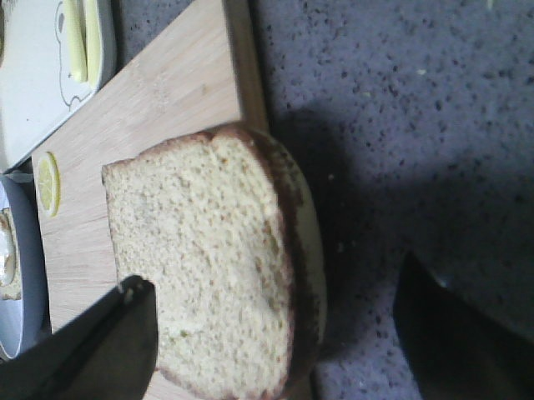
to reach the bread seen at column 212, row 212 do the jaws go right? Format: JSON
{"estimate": false}
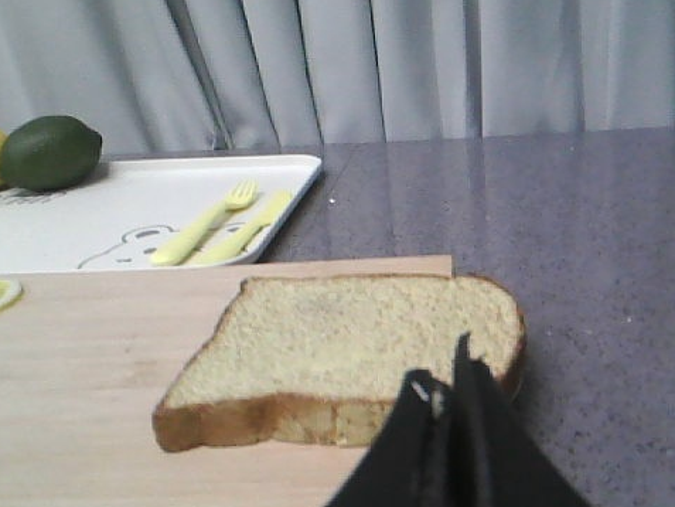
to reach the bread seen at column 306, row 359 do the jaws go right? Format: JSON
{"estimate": false}
